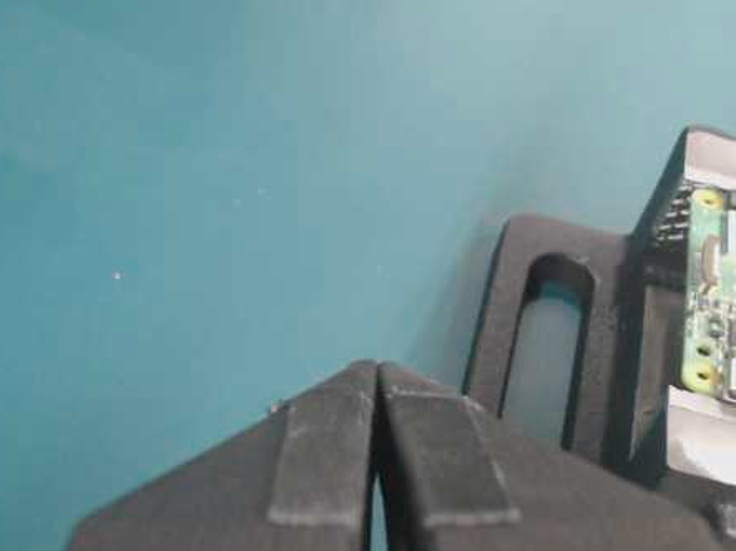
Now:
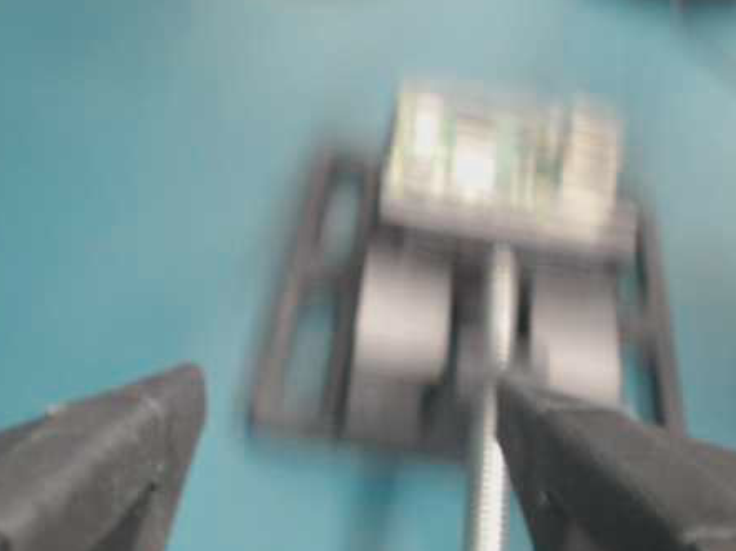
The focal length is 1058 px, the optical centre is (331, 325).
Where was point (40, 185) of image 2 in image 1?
[2, 353]
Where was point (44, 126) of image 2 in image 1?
[29, 226]
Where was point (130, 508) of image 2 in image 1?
on the gripper
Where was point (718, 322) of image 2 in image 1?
out of view
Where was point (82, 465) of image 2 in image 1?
on the gripper
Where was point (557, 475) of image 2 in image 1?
on the gripper
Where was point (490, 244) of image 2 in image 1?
out of view
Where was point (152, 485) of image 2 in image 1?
on the gripper
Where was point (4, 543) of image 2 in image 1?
on the gripper
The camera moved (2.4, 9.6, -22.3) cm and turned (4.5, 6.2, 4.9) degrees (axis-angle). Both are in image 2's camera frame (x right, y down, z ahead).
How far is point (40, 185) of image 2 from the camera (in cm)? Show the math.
Same point in image 1: (2, 353)
Lens distortion: small
Corrected for the turn = (2, 353) rotated by (-4.5, -6.2, -4.9) degrees = (-123, 474)
Parallax in y = 474 - 185 = 289 px
Pixels from centre = 474 - 325 = 149 px
Depth = (focal length * move down - pixels from centre * move ahead) / parallax = (1058 * 9.6 - 149 * (-22.3)) / 289 = (10156.8 - (-3322.7)) / 289 = 13479.5 / 289 = 46.6 cm
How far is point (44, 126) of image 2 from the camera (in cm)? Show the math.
Same point in image 1: (29, 226)
Lens distortion: small
Corrected for the turn = (29, 226) rotated by (-4.5, -6.2, -4.9) degrees = (-102, 339)
Parallax in y = 339 - 126 = 213 px
Pixels from centre = 339 - 325 = 14 px
Depth = (focal length * move down - pixels from centre * move ahead) / parallax = (1058 * 9.6 - 14 * (-22.3)) / 213 = (10156.8 - (-312.2)) / 213 = 10469 / 213 = 49.2 cm
